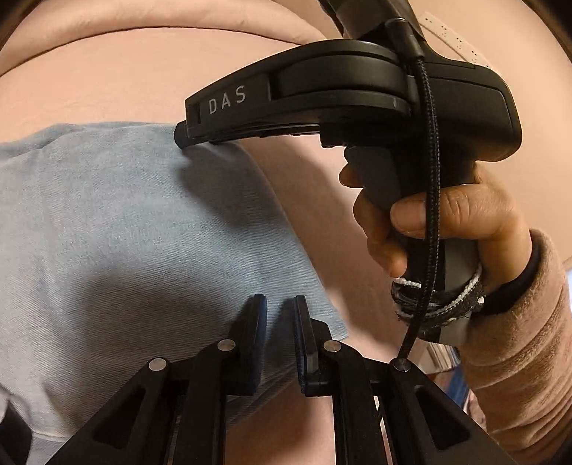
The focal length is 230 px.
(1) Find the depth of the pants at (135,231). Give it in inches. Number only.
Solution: 3.6
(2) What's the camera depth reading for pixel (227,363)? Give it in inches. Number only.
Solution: 2.6
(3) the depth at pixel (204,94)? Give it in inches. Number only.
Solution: 3.0
